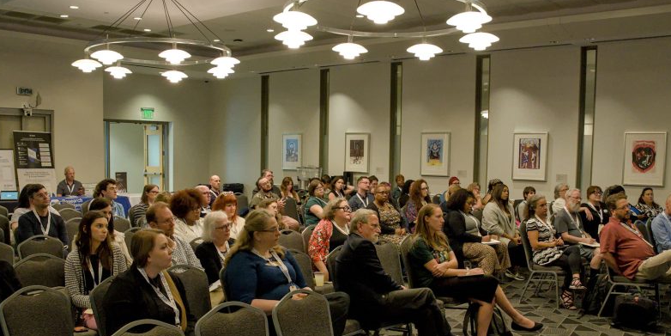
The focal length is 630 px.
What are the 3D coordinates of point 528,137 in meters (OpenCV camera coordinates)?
(3.99, -0.62, 13.09)

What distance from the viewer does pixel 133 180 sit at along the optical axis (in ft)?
63.8

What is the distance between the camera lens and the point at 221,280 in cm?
440

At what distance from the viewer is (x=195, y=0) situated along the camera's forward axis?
10617mm

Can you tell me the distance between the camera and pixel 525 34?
11.7m

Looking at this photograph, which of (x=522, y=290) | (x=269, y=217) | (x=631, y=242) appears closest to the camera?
(x=269, y=217)

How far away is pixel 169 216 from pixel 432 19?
8.88m

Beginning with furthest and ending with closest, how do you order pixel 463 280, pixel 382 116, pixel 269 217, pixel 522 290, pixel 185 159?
1. pixel 185 159
2. pixel 382 116
3. pixel 522 290
4. pixel 463 280
5. pixel 269 217

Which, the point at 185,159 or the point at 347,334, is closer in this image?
the point at 347,334

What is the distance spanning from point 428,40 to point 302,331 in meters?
10.2

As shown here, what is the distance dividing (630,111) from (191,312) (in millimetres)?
10315

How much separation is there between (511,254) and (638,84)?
5.25 metres

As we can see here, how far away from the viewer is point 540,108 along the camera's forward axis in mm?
12985

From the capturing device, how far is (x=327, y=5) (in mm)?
11152

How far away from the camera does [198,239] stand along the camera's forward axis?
5.72 metres

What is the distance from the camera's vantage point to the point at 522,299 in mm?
7820

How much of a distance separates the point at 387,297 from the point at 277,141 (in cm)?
1316

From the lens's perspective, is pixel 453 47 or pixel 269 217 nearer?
pixel 269 217

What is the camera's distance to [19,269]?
4671mm

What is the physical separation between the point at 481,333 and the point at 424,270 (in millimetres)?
795

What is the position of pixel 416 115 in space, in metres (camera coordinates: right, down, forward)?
(1.90, -1.22, 14.80)

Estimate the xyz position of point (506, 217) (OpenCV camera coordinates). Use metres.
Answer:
(2.39, 0.70, 8.79)

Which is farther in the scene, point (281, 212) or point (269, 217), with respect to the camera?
point (281, 212)
